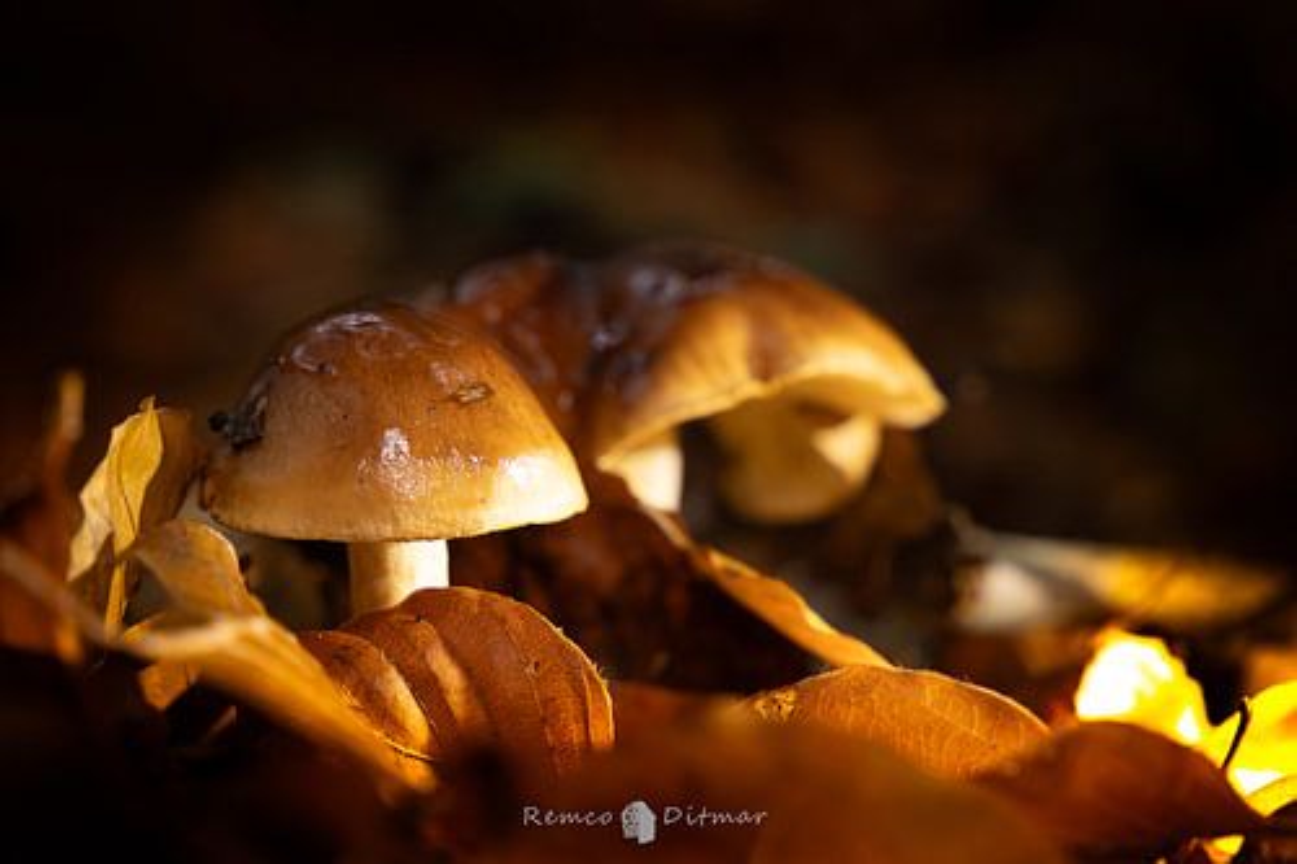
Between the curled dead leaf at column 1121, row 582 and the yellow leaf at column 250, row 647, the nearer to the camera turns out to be the yellow leaf.
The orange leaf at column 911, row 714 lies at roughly 205mm from the camera.
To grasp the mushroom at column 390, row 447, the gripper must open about 40mm.
